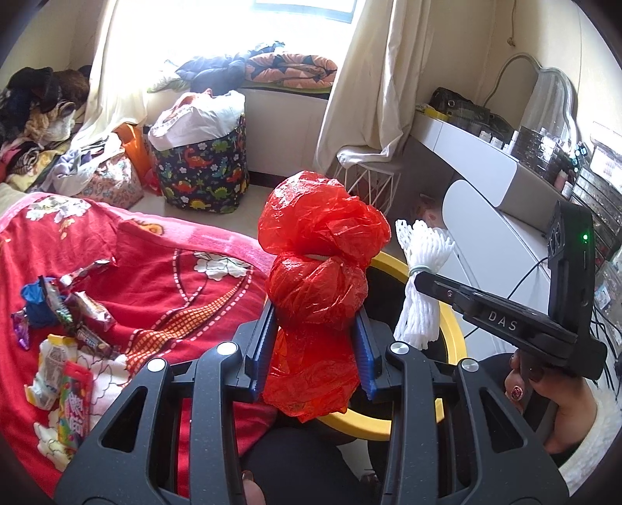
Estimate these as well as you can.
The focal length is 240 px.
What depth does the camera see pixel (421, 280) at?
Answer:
188 millimeters
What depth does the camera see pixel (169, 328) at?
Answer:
224 millimeters
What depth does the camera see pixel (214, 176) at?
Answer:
1065 millimeters
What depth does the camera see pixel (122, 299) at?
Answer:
233 millimeters
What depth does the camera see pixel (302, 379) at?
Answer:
103 millimeters
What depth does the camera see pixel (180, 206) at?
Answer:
1169 millimeters
